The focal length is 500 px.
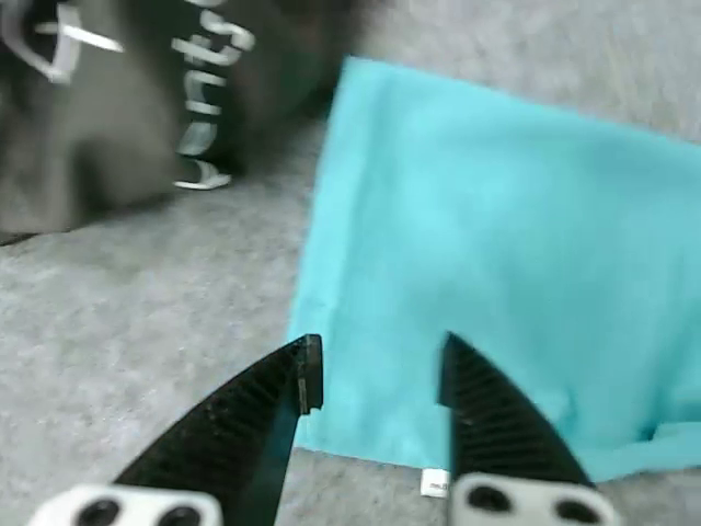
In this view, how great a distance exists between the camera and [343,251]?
0.660 feet

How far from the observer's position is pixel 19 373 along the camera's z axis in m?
0.196

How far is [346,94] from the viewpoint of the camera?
20.0 cm

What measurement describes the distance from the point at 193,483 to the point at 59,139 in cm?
12.0

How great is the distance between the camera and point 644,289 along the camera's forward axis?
20.9 cm

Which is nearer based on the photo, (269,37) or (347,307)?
(269,37)

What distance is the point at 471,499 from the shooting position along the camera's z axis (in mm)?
74

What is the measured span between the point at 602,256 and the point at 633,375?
0.169 ft

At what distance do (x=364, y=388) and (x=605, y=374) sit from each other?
0.331 feet

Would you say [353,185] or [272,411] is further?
[353,185]

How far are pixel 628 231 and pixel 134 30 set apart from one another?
0.195 metres

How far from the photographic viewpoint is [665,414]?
210 mm

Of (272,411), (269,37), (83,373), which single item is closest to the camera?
(272,411)

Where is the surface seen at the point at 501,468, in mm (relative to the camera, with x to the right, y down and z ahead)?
(26, 34, 81)

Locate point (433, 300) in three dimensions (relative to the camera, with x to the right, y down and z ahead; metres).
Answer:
(0.038, 0.017, 0.204)

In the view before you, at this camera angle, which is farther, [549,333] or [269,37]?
[549,333]

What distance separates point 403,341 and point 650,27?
165 mm

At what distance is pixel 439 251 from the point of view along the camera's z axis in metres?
0.204

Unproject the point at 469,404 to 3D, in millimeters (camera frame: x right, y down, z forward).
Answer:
(26, 29, 99)

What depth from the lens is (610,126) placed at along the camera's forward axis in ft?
0.676

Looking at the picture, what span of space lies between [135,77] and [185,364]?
0.111 metres

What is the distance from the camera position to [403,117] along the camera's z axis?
201mm

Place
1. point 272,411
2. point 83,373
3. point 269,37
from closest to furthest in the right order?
point 272,411, point 269,37, point 83,373
